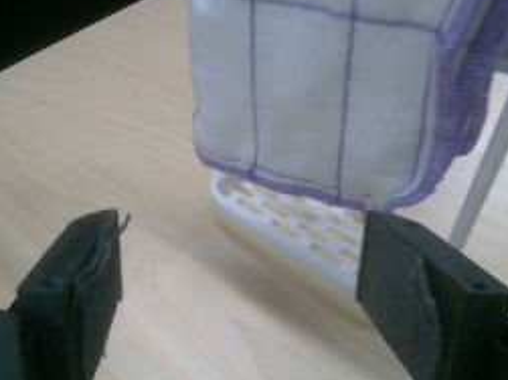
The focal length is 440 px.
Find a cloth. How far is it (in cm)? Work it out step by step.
Position in the image: (336, 79)
Edges: (195, 88), (486, 88)
Size in pixels = 486 - 195 = 291 px
Actual size ≈ 12.3 cm
Distance from the camera = focal length * actual size / size in pixels = 440 * 12.3 / 291 = 18.6 cm
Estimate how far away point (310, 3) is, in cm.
16.7
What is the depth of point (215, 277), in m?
0.284
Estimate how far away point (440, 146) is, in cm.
16.8
